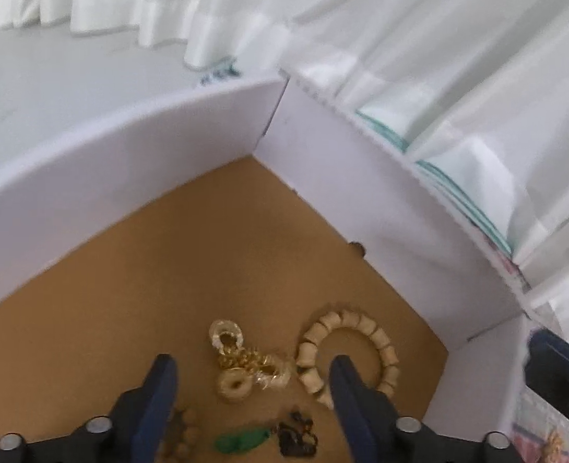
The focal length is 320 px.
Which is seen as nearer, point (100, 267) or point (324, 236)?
point (100, 267)

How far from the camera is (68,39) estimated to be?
15.70 inches

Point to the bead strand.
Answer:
(175, 455)

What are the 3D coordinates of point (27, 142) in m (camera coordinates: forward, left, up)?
(0.254, 0.267, 0.108)

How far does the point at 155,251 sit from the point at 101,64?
352 mm

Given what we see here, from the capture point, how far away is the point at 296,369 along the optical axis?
0.709 feet

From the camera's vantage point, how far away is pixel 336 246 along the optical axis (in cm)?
30.0

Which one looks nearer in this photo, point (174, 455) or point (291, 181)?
point (174, 455)

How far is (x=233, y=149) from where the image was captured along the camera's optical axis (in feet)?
0.960

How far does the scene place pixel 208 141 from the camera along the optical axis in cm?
25.2

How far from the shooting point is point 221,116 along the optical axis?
9.34 inches

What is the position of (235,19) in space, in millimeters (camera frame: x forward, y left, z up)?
(380, 59, 303)

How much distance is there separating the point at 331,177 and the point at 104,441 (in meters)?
0.267

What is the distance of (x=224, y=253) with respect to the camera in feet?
0.815

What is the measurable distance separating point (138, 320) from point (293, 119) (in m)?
0.212

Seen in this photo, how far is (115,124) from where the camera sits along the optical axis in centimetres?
15.9

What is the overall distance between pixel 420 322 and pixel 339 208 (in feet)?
0.447

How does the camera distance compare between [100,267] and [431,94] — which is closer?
[100,267]
